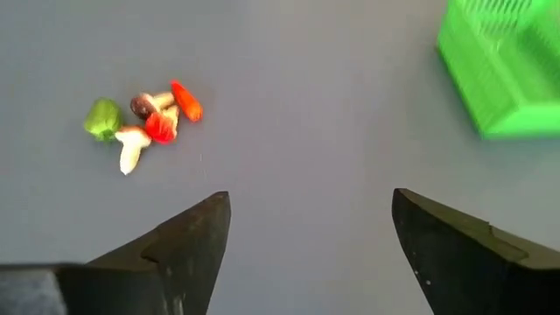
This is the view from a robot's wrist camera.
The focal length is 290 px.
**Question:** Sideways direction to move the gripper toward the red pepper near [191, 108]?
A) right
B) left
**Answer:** B

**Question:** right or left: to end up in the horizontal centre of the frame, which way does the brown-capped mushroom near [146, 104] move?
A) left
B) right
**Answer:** B

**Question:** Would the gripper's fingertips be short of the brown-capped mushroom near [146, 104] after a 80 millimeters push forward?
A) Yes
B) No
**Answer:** A

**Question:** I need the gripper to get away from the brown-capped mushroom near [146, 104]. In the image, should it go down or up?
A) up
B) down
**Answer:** B

